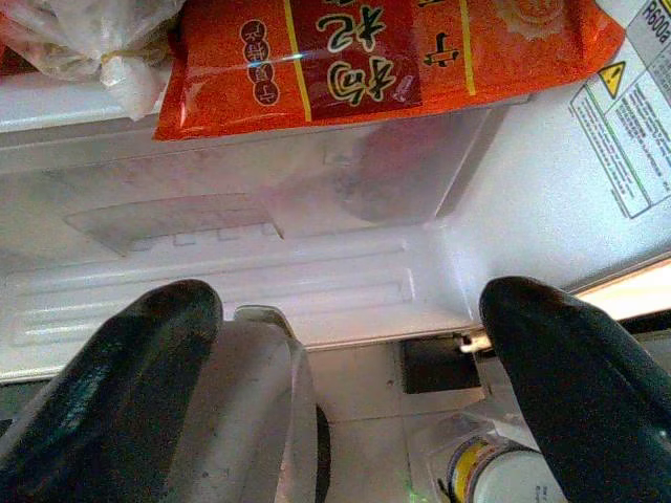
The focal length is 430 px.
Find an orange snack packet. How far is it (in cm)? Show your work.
Location: (346, 52)
Edges: (174, 70), (600, 70)
Size in pixels = 600 - 174 = 426 px
Real size ≈ 19.6 cm
Distance = focal length · real size / size in pixels = 430 · 19.6 / 426 = 19.8 cm
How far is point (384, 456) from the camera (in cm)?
53.5
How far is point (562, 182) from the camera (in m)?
0.24
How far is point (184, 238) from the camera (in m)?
0.49
